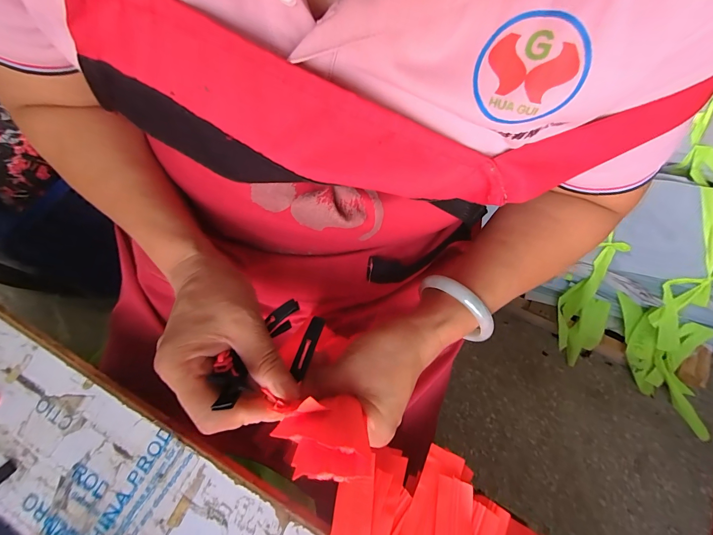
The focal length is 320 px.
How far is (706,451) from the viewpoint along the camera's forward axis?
0.91 m

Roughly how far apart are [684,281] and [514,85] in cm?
99.0

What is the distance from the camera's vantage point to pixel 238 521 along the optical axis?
0.903 ft

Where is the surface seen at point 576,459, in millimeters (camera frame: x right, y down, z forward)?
(634, 553, 931)

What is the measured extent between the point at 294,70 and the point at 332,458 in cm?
19.5

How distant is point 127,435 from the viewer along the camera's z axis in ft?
0.99

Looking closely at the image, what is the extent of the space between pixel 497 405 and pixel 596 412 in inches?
11.78

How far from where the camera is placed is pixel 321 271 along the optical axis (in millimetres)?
301

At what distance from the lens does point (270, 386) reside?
0.21 m

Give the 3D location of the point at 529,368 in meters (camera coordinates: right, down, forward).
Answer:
(0.543, 0.316, 1.012)

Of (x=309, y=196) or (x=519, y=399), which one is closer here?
(x=309, y=196)

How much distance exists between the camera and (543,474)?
90.9 cm

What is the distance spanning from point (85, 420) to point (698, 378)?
1.34m

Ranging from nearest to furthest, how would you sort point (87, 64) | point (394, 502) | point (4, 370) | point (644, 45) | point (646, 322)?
point (644, 45)
point (87, 64)
point (394, 502)
point (4, 370)
point (646, 322)

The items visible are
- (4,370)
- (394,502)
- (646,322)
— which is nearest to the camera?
(394,502)

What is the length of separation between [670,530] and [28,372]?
4.649 ft

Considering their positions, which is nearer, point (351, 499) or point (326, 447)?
point (326, 447)

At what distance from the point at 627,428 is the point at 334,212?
46.86 inches

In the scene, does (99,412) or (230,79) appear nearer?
(230,79)

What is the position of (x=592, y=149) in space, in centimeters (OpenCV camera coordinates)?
(14.5, -7.3, 19.9)

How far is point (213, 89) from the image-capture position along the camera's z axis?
163 millimetres

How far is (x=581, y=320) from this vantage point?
3.062 ft

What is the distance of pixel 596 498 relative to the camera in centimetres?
88.6
